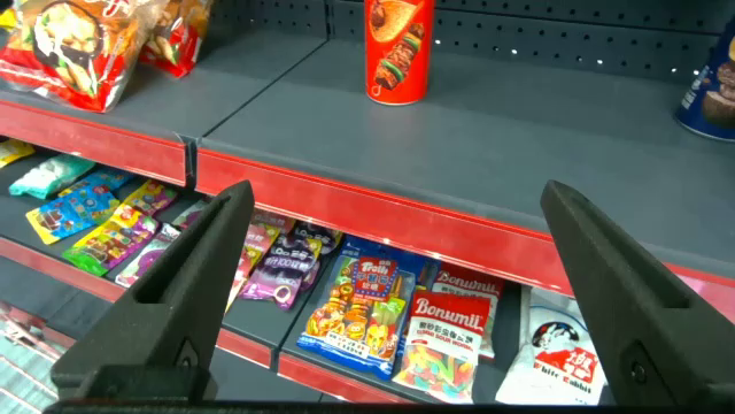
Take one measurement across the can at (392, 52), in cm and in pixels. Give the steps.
Physical span ≈ 6.1 cm
Endpoints: (365, 52), (430, 52)
Span in the image = 430 - 365 = 65 px
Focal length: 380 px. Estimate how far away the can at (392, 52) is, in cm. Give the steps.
Distance from the camera = focal length × physical span / span in the image = 380 × 6.1 / 65 = 35.7 cm
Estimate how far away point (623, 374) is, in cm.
8.5
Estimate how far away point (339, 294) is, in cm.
65.7
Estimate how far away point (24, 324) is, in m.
1.139
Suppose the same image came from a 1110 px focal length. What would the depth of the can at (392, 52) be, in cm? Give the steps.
Distance from the camera = focal length × physical span / span in the image = 1110 × 6.1 / 65 = 104.2 cm
